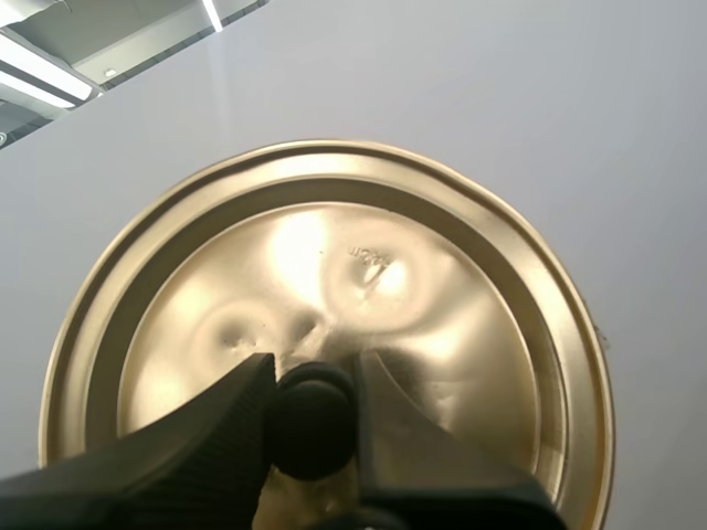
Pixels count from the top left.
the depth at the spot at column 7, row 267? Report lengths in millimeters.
Approx. 342 millimeters.
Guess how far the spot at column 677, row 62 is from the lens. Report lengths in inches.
Approx. 14 inches.
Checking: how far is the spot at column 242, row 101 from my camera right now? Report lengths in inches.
Approx. 14 inches.
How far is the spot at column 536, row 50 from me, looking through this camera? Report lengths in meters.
Approx. 0.36 meters.
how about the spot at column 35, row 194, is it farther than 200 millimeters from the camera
Yes.
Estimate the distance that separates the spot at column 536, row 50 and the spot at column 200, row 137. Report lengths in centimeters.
Approx. 29 centimeters.
